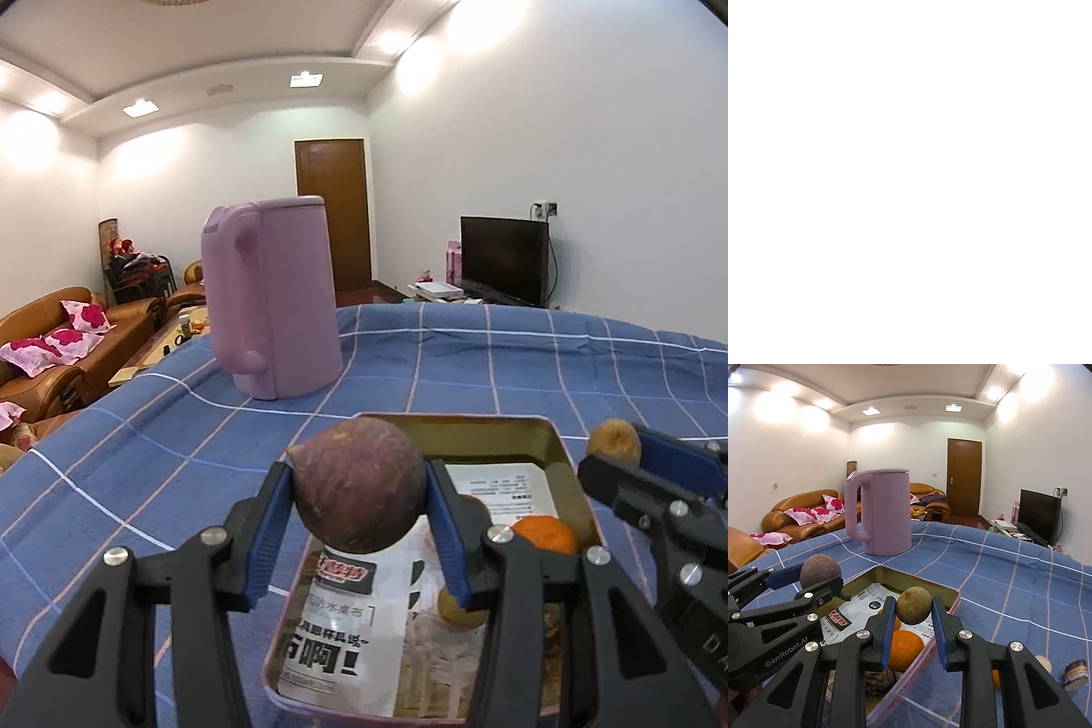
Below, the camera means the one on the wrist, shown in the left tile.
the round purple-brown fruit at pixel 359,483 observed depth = 4 inches
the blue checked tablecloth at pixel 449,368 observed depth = 16 inches
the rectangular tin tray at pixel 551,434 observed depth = 8 inches
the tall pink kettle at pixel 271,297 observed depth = 13 inches
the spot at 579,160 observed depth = 46 inches
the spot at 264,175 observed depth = 142 inches
